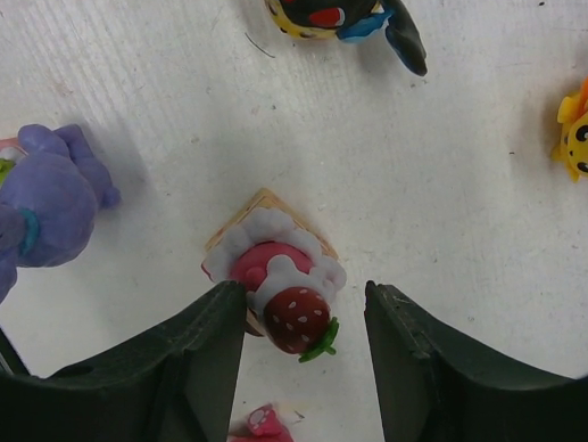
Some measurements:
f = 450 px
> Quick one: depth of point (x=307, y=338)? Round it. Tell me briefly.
Roughly 14 centimeters from the viewpoint.
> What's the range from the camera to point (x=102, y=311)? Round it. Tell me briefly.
20 centimeters from the camera.
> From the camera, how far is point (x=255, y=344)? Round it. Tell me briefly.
I'd say 21 centimeters.
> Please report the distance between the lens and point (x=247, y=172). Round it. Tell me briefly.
Its depth is about 19 centimeters.
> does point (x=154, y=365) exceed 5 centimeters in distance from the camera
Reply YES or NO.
YES
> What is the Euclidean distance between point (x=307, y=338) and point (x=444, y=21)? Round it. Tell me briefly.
It comes to 14 centimeters.
